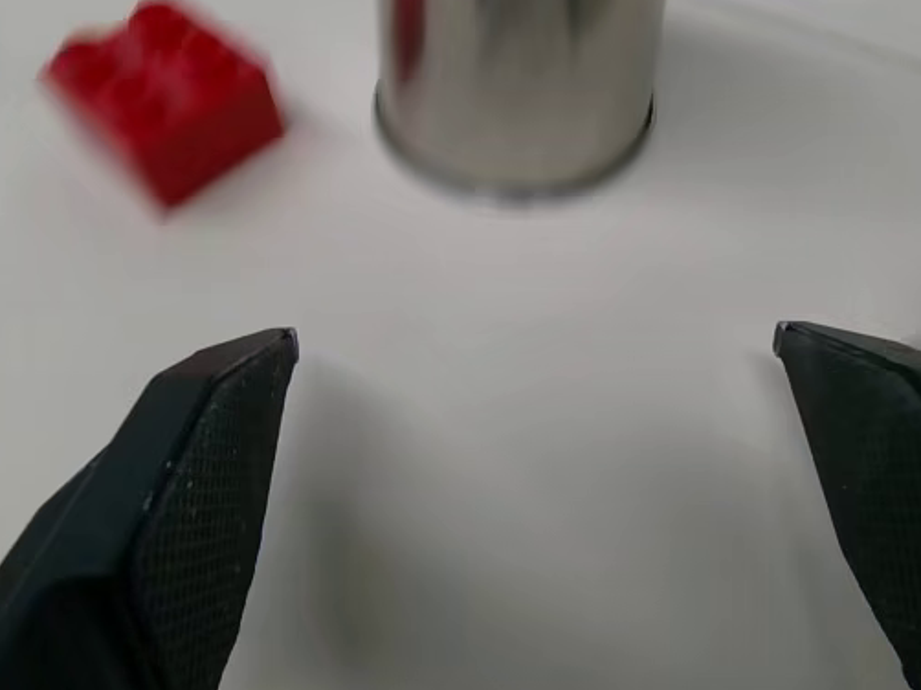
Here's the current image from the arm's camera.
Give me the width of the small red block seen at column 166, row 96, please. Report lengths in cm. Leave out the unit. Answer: 3.7
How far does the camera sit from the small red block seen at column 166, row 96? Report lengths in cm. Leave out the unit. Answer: 14.4
